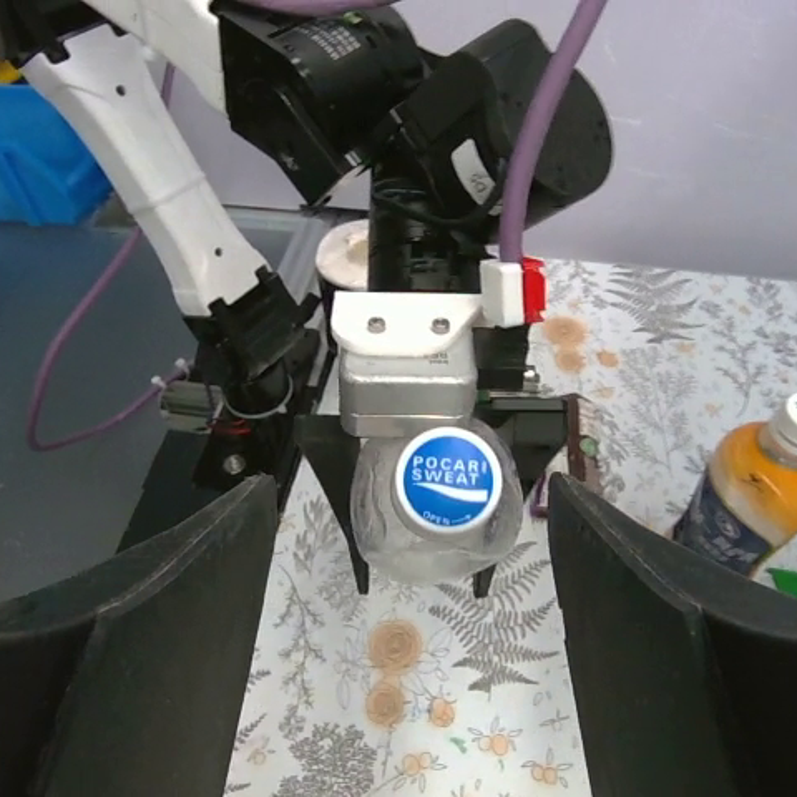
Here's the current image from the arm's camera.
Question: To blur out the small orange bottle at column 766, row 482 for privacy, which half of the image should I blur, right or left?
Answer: Right

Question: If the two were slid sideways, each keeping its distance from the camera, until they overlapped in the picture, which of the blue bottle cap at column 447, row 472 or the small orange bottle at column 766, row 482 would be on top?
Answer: The blue bottle cap

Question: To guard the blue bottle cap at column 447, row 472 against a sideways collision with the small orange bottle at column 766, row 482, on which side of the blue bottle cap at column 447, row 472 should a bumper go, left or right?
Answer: Right

